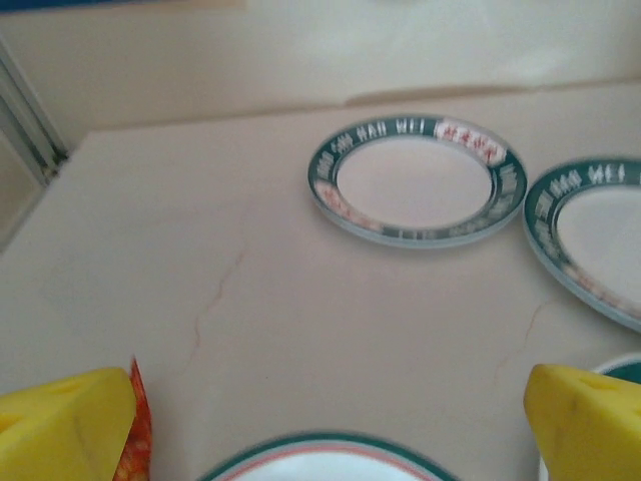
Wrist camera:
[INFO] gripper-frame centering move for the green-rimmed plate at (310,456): left by 0.7 cm, then down by 10.1 cm
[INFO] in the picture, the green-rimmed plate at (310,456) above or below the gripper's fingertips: below
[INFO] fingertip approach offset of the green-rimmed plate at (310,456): 5.4 cm
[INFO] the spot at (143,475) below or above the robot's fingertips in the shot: below
